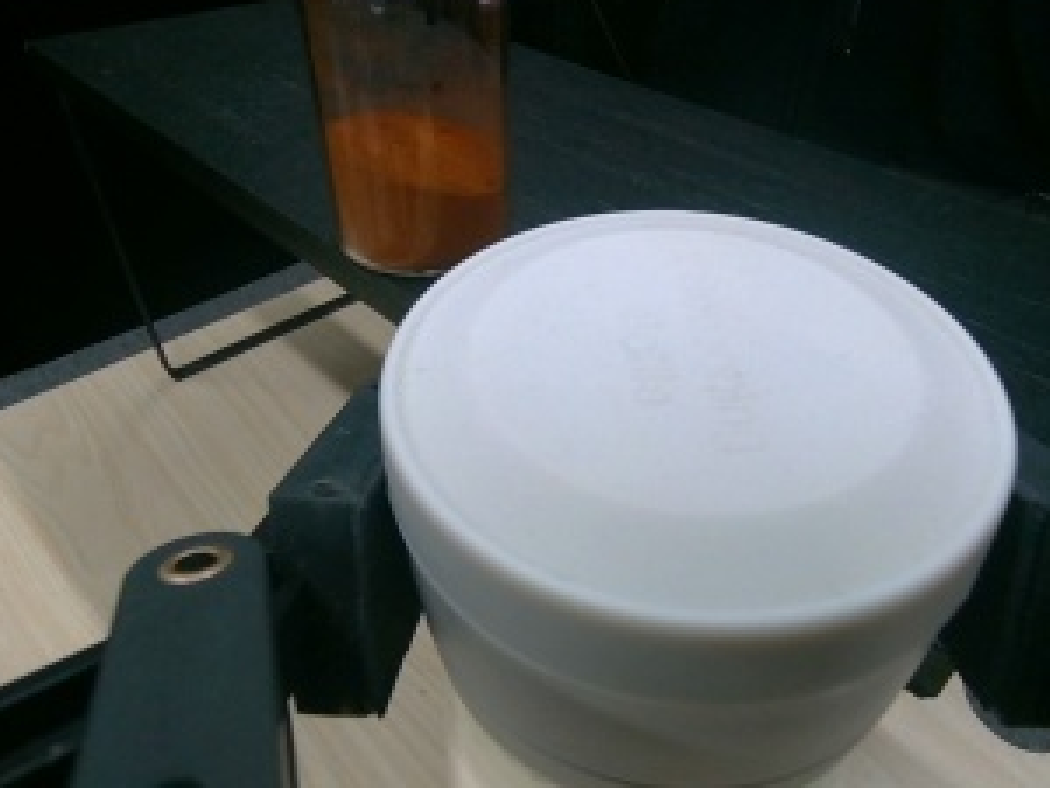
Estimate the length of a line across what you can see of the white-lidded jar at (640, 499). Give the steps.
Physical span ≈ 5.4 cm
Endpoints: (393, 499), (1009, 499)
Span in the image = 1009 - 393 = 616 px
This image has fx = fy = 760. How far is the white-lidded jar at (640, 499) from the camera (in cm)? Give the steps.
Depth = focal length × physical span / span in the image = 760 × 5.4 / 616 = 6.7 cm
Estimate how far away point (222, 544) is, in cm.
7.0
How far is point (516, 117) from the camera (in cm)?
34.1
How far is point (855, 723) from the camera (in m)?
0.070
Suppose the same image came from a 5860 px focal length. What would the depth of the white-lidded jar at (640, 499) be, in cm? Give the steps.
Depth = focal length × physical span / span in the image = 5860 × 5.4 / 616 = 51.4 cm
